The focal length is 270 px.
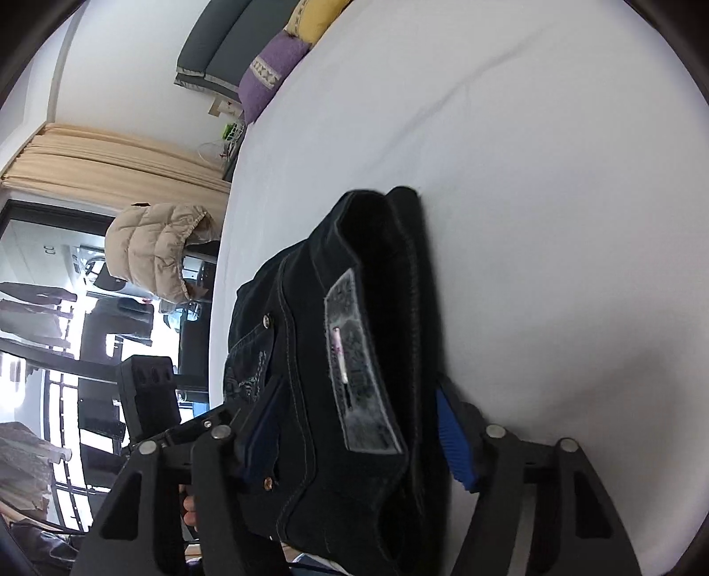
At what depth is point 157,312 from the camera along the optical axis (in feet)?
6.974

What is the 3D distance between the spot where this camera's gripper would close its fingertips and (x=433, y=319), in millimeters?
51

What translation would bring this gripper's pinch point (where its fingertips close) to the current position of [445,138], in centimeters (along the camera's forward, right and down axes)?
(1.7, 5.8, -14.7)

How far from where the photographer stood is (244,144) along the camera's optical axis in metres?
0.944

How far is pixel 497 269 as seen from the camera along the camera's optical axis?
0.371ft

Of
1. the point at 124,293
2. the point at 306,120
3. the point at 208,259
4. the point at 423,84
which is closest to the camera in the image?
the point at 423,84

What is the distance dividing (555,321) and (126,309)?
112.94 inches

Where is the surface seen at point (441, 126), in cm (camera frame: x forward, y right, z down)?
(14.9, 5.9, -12.4)

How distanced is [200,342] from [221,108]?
5.352 feet

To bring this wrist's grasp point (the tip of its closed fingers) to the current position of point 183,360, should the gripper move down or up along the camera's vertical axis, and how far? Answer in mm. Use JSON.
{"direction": "down", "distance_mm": 289}

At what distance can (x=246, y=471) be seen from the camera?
6.5 centimetres

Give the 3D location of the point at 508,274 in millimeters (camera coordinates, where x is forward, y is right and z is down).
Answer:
(109, 69, -15)

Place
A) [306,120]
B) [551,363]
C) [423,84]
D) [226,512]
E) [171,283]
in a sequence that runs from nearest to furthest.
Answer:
[226,512], [551,363], [423,84], [306,120], [171,283]

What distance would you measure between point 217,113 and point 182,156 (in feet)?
1.366

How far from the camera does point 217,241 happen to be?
5.011 feet

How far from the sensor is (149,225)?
1.103m

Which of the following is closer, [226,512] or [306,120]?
[226,512]

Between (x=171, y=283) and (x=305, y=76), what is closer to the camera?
(x=305, y=76)

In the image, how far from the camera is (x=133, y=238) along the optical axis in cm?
104.5

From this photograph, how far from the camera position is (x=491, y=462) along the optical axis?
6.3cm

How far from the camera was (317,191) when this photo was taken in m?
0.271

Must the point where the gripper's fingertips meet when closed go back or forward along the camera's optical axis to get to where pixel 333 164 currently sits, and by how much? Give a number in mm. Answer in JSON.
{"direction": "forward", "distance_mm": 125}

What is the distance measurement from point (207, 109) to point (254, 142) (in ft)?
4.352

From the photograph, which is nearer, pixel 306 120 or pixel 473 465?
pixel 473 465

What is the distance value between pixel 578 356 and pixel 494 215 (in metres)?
0.077

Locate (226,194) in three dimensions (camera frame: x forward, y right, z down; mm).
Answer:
(1619, -888, -784)
